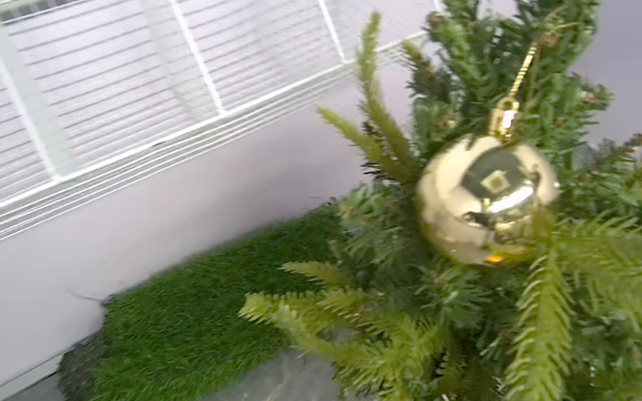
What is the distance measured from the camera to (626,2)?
0.670m

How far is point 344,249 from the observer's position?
26.6 cm

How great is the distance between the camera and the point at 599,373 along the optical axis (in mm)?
219

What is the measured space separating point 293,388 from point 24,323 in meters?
0.341

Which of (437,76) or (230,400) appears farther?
(230,400)

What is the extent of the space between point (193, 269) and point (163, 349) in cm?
11.3

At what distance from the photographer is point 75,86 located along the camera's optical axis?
1.350ft

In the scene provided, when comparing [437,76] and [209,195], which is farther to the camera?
[209,195]

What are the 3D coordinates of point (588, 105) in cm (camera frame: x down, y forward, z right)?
(-4.4, 21.8, 13.4)

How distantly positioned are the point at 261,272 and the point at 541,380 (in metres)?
0.428

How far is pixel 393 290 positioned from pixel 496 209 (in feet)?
0.319

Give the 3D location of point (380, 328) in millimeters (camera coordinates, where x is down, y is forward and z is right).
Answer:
(73, 252, 36)

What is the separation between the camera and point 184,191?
538 millimetres

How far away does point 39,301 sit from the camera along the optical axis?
50.0cm

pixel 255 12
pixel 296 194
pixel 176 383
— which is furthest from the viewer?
pixel 296 194

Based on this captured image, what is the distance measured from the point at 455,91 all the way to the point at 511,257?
0.245ft

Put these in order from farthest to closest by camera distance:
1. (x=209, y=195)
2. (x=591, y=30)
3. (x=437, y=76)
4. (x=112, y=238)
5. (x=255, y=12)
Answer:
(x=209, y=195) > (x=112, y=238) > (x=255, y=12) > (x=437, y=76) > (x=591, y=30)

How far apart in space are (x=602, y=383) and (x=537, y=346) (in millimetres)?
102

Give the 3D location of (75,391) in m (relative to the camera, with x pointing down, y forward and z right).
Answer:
(0.203, 0.460, -0.278)

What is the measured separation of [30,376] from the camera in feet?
1.664

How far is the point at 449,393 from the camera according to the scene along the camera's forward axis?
0.268 meters

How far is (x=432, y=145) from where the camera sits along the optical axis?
20.5cm

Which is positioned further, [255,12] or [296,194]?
[296,194]
